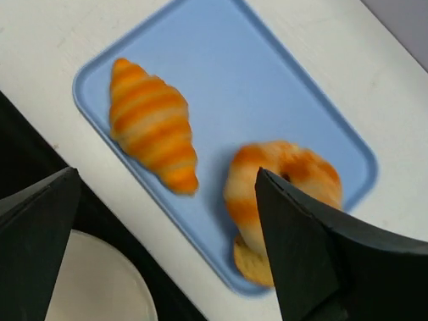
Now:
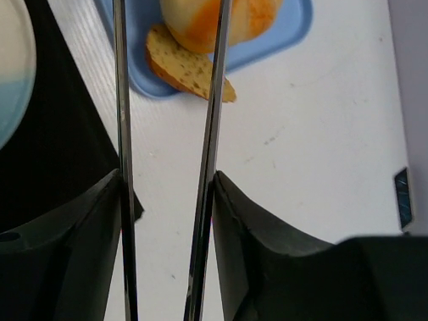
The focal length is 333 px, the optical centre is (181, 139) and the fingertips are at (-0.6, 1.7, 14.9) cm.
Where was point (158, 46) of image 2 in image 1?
[245, 258]
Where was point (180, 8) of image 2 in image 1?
[255, 241]
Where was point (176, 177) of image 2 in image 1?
out of view
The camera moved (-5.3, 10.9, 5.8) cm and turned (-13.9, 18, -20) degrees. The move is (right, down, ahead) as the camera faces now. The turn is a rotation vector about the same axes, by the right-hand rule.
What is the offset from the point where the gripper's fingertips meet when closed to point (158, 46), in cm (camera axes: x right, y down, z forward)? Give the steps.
Match in image 1: (245, 258)
Lens distortion: small
Without the rotation = (245, 258) rotated by (13.9, -18, 20) degrees = (112, 170)
Disparity in y = 170 - 46 = 124 px
Pixels from centre = 170 - 139 = 31 px
Depth = (focal length * move down - pixels from centre * move ahead) / disparity = (333 * 10.9 - 31 * 5.8) / 124 = (3629.7 - 179.8) / 124 = 3449.9 / 124 = 27.8 cm
Right of the camera = (x - centre x) * depth / focal length = (158 - 181) * 27.8 / 333 = -1.9 cm
Down from the camera = (y - centre y) * depth / focal length = (46 - 139) * 27.8 / 333 = -7.8 cm
Offset = (right, down, depth) - fingertips = (-1.9, -7.8, 27.8) - (-0.6, 1.7, 14.9) = (-1.3, -9.5, 12.9) cm
Would the fingertips close on that exact spot? no
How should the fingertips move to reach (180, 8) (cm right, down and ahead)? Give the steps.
Match in image 1: (255, 241)
Lens distortion: small
Without the rotation = (255, 241) rotated by (13.9, -18, 20) degrees = (126, 158)
Disparity in y = 158 - 8 = 150 px
Pixels from centre = 158 - 139 = 19 px
Depth = (focal length * move down - pixels from centre * move ahead) / disparity = (333 * 10.9 - 19 * 5.8) / 150 = (3629.7 - 110.2) / 150 = 3519.5 / 150 = 23.5 cm
Right of the camera: about -0.1 cm
Down from the camera: about -9.4 cm
Offset = (right, down, depth) - fingertips = (-0.1, -9.4, 23.5) - (-0.6, 1.7, 14.9) = (0.5, -11.1, 8.6) cm
Would the fingertips close on that exact spot? no
